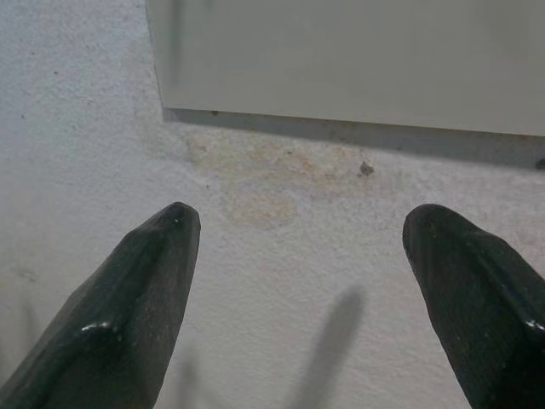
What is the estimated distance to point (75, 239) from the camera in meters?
0.242

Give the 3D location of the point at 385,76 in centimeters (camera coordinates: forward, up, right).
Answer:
(10.7, 3.9, 3.5)

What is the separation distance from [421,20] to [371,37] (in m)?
0.014

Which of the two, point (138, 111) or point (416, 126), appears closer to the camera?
point (416, 126)

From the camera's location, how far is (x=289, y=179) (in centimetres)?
14.3

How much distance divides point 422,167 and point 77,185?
0.645ft

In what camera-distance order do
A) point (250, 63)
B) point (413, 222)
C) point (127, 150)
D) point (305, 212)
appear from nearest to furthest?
point (413, 222) → point (250, 63) → point (305, 212) → point (127, 150)

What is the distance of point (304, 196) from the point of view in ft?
0.472

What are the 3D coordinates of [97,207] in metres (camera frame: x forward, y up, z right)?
(0.213, -0.004, -0.108)

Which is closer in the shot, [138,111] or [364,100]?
[364,100]

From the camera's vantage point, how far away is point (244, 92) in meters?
0.133

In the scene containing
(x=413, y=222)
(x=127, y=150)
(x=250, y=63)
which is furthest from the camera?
(x=127, y=150)

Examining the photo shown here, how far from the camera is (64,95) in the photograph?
0.181 metres

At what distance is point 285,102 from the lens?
12.7cm

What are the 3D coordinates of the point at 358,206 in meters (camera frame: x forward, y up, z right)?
(0.134, -0.002, 0.034)

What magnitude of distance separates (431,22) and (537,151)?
0.159 ft

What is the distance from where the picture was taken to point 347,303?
0.158 m

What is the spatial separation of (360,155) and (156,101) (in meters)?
0.095

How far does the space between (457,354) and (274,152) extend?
0.094 metres

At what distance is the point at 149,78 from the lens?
152 mm

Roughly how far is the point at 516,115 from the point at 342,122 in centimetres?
5.1

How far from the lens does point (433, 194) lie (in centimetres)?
11.9

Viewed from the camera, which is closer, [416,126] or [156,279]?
[156,279]
